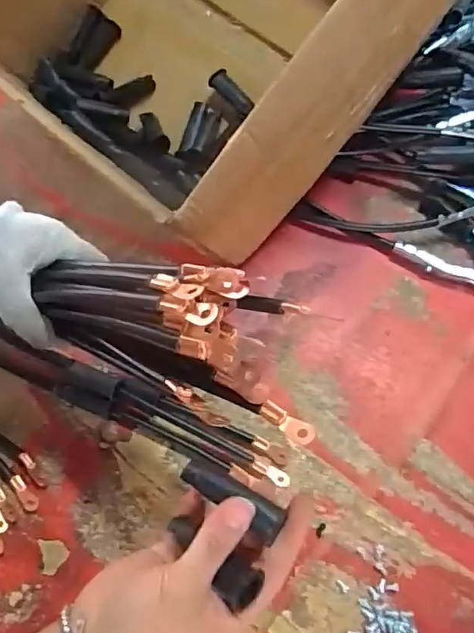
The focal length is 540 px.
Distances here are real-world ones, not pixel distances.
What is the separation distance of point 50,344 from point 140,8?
44.6 cm

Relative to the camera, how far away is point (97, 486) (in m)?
0.490

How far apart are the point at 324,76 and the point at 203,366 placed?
275mm

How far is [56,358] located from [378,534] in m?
0.343

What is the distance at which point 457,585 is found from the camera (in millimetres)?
461

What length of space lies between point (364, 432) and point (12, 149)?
0.543 meters

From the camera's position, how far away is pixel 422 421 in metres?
0.519

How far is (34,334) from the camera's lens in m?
0.378

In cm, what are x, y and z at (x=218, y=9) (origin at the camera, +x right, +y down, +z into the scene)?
(-2.5, -34.7, 61.7)

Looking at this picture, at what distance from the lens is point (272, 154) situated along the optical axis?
1.552ft

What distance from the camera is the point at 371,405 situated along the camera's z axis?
525 millimetres

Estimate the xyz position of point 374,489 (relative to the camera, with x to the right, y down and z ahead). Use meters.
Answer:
(0.122, 0.158, 0.491)

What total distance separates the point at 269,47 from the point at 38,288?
0.392 meters

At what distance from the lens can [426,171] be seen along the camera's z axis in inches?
23.49

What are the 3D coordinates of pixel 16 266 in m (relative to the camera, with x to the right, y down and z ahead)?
(-0.154, -0.033, 0.359)

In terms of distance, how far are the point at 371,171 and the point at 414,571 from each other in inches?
16.32

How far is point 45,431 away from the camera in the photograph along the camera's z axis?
20.07 inches

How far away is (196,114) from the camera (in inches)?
23.11
